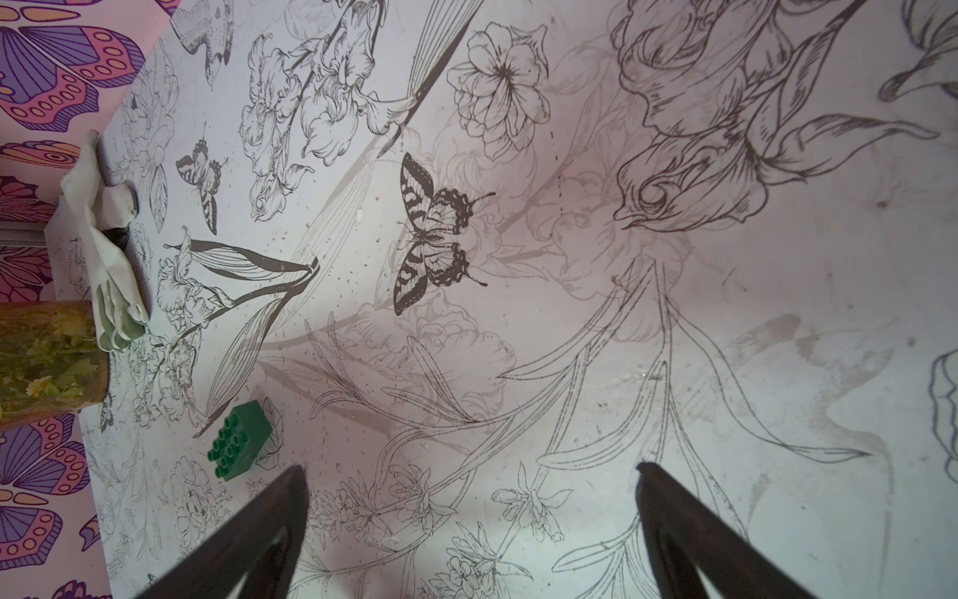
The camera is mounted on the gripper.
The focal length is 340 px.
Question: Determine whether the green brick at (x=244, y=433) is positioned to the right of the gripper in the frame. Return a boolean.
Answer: false

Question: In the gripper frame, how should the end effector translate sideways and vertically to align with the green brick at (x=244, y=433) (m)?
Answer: It's 0.189 m left and 0.133 m down in the gripper's frame.

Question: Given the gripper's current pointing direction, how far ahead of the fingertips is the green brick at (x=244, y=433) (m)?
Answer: About 0.137 m along the axis.

